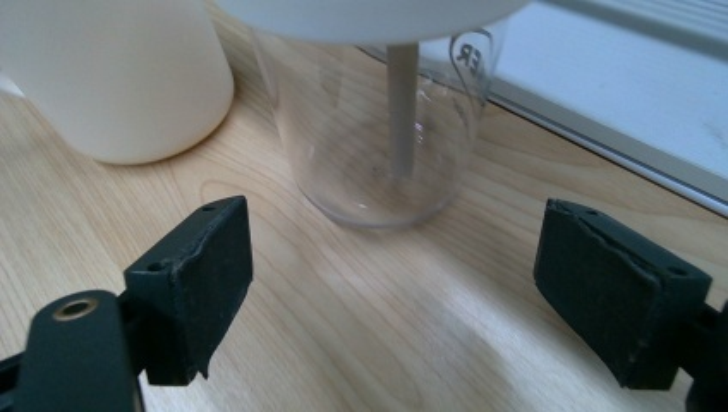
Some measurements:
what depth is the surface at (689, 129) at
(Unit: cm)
I'd estimate 14.8 cm.
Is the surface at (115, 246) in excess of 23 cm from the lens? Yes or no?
no
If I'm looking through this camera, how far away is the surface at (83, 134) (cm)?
I'd say 15.9 cm.
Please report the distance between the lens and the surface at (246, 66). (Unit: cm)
Around 22.0 cm.
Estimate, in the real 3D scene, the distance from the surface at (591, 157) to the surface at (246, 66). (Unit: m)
Around 0.189 m.
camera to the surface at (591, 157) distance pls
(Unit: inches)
Approximately 6.4 in.
